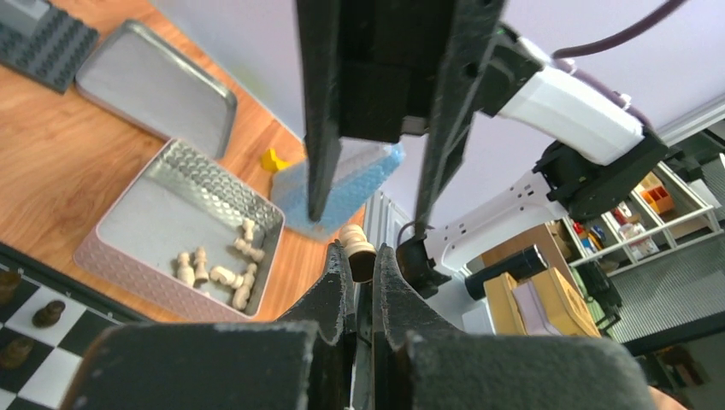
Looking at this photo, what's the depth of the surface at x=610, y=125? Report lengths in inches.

14.5 inches

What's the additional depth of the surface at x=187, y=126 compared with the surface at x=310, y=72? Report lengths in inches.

13.5 inches

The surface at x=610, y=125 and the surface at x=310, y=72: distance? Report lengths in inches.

13.1 inches

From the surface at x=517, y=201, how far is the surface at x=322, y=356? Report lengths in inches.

19.6 inches

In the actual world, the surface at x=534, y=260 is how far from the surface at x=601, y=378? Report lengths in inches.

36.5 inches

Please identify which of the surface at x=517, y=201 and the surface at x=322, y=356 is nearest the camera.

The surface at x=322, y=356

